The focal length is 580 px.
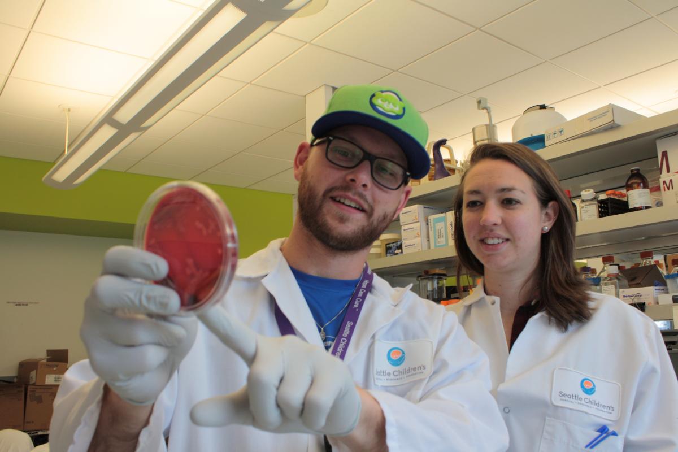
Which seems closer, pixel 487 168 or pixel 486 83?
pixel 487 168

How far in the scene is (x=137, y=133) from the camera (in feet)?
12.6

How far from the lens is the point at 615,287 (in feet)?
8.29

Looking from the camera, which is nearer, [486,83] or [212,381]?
[212,381]

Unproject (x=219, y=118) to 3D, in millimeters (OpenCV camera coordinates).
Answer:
(-1034, -931, 5008)

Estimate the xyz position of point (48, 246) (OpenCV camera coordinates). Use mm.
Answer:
(-3352, 231, 6672)

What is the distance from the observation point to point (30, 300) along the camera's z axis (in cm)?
642

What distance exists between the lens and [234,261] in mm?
681

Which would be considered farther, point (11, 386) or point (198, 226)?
point (11, 386)

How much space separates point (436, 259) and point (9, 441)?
8.23 feet

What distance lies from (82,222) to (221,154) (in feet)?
5.70

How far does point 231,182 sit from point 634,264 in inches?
196

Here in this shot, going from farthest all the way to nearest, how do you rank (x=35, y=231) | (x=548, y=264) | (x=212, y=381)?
(x=35, y=231) → (x=548, y=264) → (x=212, y=381)

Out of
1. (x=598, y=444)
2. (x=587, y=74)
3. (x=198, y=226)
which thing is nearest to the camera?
(x=198, y=226)

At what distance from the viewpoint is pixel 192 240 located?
70 centimetres

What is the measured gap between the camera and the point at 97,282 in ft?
2.27

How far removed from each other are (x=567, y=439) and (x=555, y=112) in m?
2.13

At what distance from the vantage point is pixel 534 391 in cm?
163

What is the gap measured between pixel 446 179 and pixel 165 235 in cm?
244

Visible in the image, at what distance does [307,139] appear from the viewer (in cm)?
507

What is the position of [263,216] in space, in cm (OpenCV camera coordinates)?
(-97, -13, 746)

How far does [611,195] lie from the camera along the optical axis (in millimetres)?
2480

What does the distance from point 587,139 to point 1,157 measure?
5.67 meters
